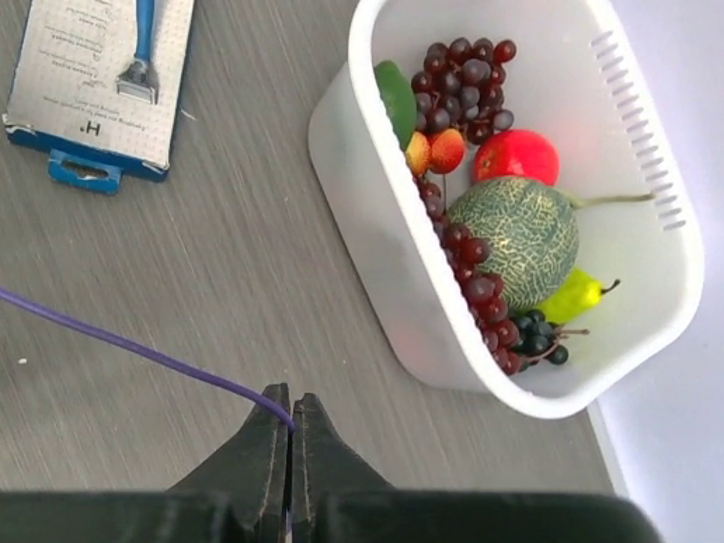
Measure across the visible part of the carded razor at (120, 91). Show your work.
Actual size ≈ 11.4 cm
Edges: (15, 75), (178, 101)
Apparent size = √((178 − 15)² + (101 − 75)²) = 165 px
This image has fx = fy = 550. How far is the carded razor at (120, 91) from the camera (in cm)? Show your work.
Distance from the camera = focal length × actual size ÷ apparent size = 550 × 11.4 ÷ 165 = 38.0 cm
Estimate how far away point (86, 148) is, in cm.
39.6
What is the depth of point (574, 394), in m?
0.410
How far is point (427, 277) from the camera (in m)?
0.394
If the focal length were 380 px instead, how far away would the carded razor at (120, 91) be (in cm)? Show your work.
Distance from the camera = focal length × actual size ÷ apparent size = 380 × 11.4 ÷ 165 = 26.3 cm
